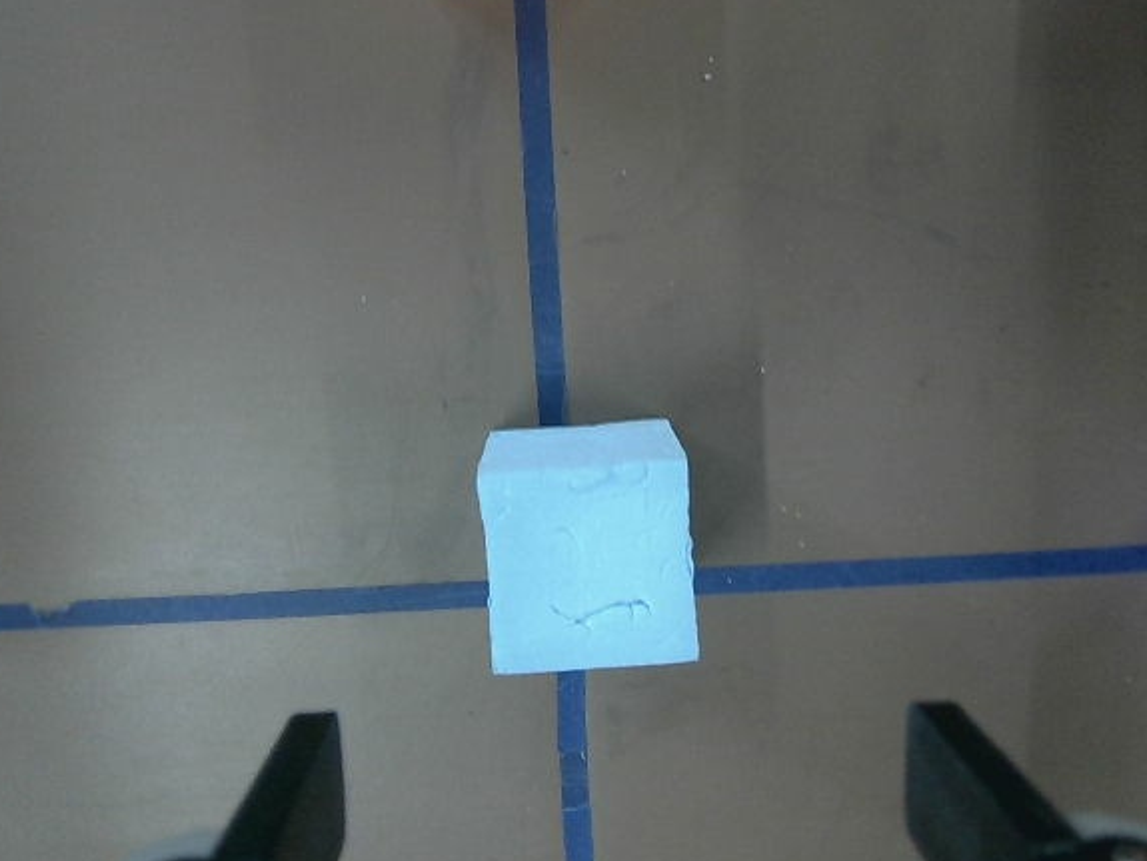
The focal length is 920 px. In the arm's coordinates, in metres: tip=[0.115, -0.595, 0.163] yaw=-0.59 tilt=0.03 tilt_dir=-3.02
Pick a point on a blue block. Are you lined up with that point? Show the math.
Blue block: pixel (586, 544)
Spot straight below the gripper: (602, 559)
Gap right in the picture ≈ -0.004 m
Gap up in the picture ≈ 0.004 m
Picture right, in the arm's axes = (cos(yaw), sin(yaw)) = (cos(-0.59), sin(-0.59)) = (0.831, -0.556)
Picture up, in the arm's axes = (-sin(yaw), cos(yaw)) = (0.556, 0.831)
Move = gap right × picture right + gap up × picture up = -0.004 × (0.831, -0.556) + 0.004 × (0.556, 0.831) = (-0.001, 0.006) m
Goal = tip + move = (0.115, -0.595) + (-0.001, 0.006) = (0.114, -0.589) m
Length of the move = √((-0.001)² + 0.006²) = 0.006 m
Lined up (within 0.02 m)? 0.006 < 0.02, so yes
